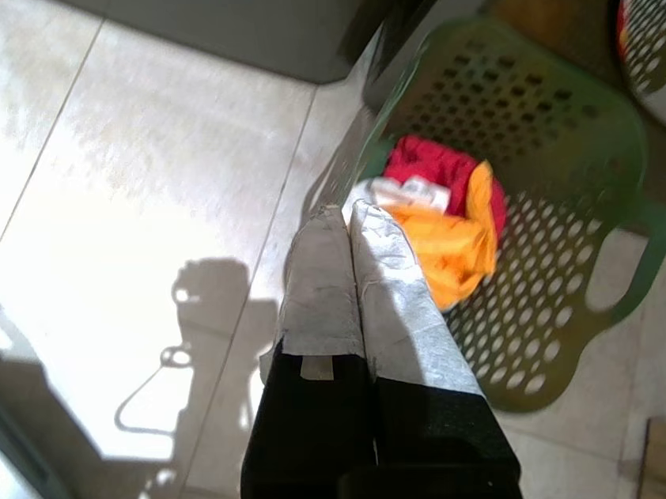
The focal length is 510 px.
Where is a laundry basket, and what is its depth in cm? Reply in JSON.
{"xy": [558, 215], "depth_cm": 65.3}
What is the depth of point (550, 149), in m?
0.680
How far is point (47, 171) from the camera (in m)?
0.733
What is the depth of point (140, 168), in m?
0.764
